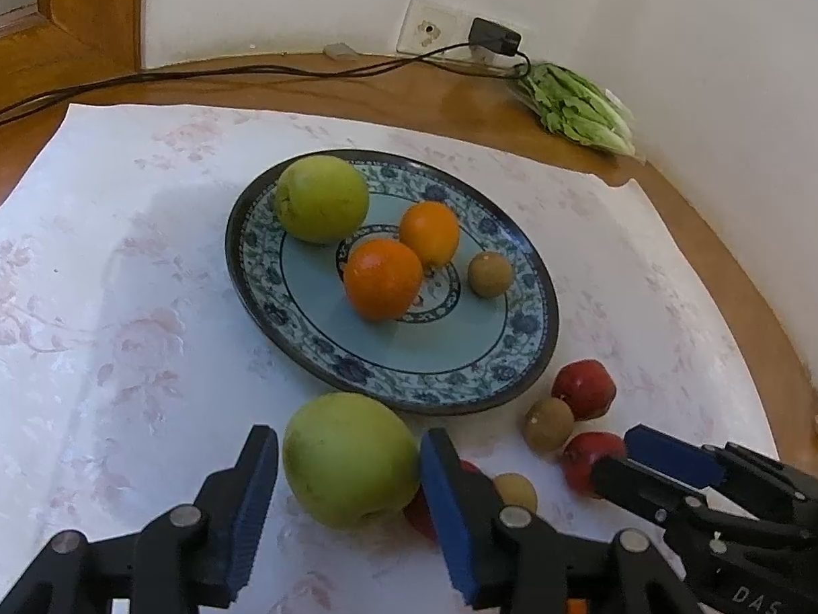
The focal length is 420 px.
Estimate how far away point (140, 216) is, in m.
0.198
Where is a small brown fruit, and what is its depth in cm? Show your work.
Location: (491, 274)
Edge pixels: (491, 252), (491, 298)
Apparent size = 298 - 252 = 46 px
True size ≈ 2.3 cm
Distance = focal length · true size / apparent size = 420 · 2.3 / 46 = 21.0 cm
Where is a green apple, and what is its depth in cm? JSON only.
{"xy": [349, 456], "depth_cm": 10.6}
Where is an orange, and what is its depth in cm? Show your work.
Location: (383, 271)
Edge pixels: (362, 317), (399, 243)
Apparent size = √((399 - 362)² + (317 - 243)²) = 83 px
True size ≈ 3.5 cm
Distance = focal length · true size / apparent size = 420 · 3.5 / 83 = 17.7 cm
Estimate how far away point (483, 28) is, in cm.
45.0
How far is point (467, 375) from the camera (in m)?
0.179
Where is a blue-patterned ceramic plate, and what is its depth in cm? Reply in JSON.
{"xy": [462, 353], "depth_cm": 18.9}
